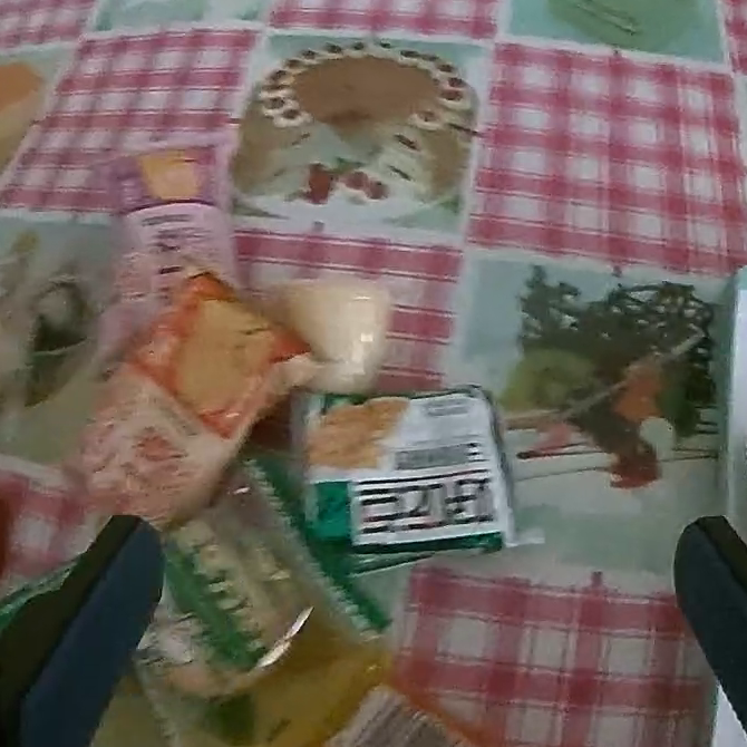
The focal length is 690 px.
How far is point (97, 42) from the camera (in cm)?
33.9
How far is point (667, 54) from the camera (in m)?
0.304
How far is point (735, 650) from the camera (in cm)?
8.3
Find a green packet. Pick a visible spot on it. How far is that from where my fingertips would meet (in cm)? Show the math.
Where the fingertips would meet: at (413, 514), depth: about 13.1 cm
Green packet: at (401, 473), depth: about 20.2 cm
Forward = object depth - fingertip depth = 20.2 - 13.1 = 7.1 cm
Right of the fingertips: about -0.4 cm
Down from the fingertips: about 0.6 cm
Distance = sqrt(forward^2 + right^2 + down^2) = sqrt(7.1^2 + (-0.4)^2 + 0.6^2) = 7.1 cm
